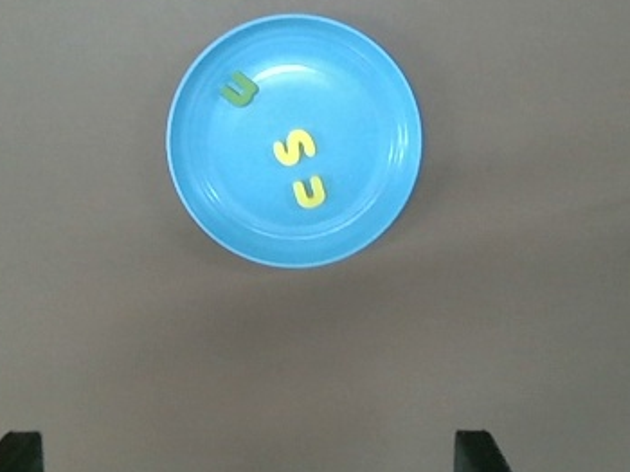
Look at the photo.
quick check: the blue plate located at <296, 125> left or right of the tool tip Right
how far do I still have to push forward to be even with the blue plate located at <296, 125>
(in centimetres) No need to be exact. 40 centimetres
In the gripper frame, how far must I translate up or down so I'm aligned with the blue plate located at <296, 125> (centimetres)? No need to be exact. Up 7 centimetres
